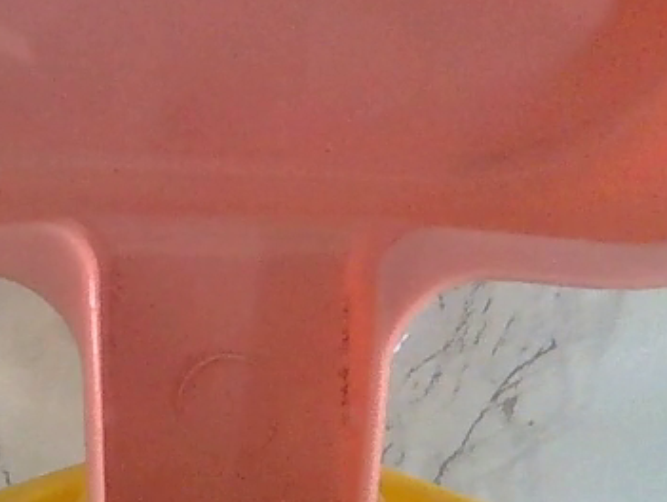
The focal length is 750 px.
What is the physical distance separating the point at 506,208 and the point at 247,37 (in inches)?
1.46

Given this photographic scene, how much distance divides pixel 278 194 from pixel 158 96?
1.9 cm

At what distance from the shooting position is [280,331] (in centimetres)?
6.6

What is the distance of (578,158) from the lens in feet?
0.31

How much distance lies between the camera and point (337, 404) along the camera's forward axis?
67 mm

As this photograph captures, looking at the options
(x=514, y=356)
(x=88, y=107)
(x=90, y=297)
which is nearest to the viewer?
(x=90, y=297)

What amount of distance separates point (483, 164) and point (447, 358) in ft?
0.11

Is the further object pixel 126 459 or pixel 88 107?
pixel 88 107

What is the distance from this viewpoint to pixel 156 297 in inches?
2.50

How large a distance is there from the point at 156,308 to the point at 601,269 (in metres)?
0.04

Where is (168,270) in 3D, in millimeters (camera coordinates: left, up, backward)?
(14, -2, -63)

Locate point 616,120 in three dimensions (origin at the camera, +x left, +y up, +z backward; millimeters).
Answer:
(-34, 16, -97)

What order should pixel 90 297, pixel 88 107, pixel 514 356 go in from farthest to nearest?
pixel 514 356 → pixel 88 107 → pixel 90 297

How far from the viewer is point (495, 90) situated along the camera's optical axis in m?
0.10

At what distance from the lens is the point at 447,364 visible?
0.12 metres

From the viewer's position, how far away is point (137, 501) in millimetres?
66

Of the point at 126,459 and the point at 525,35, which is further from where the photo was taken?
the point at 525,35

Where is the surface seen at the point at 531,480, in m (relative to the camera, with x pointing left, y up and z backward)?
(-0.033, -0.039, -0.130)

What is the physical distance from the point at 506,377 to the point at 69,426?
2.69 inches

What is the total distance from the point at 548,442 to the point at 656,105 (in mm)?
59

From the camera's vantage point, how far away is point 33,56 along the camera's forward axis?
0.09 metres

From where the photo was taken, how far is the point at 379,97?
0.10 meters

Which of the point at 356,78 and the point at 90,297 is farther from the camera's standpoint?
the point at 356,78
